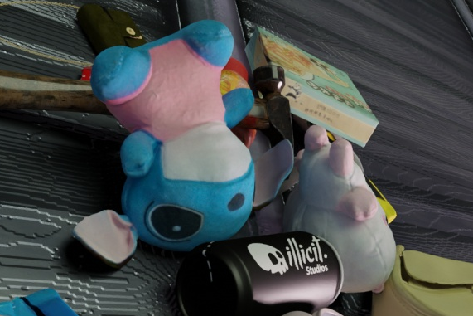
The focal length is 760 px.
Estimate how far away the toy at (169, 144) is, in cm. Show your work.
Edge pixels: (188, 24), (188, 251)
Real size parallel to the image plane ≈ 18.9 cm
Size in pixels = 251 - 24 = 227 px
Distance from the camera = focal length * real size / size in pixels = 760 * 18.9 / 227 = 63.3 cm
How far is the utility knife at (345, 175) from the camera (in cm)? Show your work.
Edge pixels: (310, 125), (372, 219)
Real size parallel to the image plane ≈ 13.4 cm
Size in pixels = sqrt((372 - 310)^2 + (219 - 125)^2) = 113 px
Distance from the camera = focal length * real size / size in pixels = 760 * 13.4 / 113 = 90.1 cm
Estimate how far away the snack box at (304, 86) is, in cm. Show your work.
Edge pixels: (246, 51), (378, 124)
Real size parallel to the image plane ≈ 18.8 cm
Size in pixels = sqrt((378 - 246)^2 + (124 - 51)^2) = 151 px
Distance from the camera = focal length * real size / size in pixels = 760 * 18.8 / 151 = 94.6 cm
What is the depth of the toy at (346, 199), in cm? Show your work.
Edge pixels: (304, 134), (382, 288)
Real size parallel to the image plane ≈ 16.9 cm
Size in pixels = sqrt((382 - 304)^2 + (288 - 134)^2) = 173 px
Distance from the camera = focal length * real size / size in pixels = 760 * 16.9 / 173 = 74.2 cm
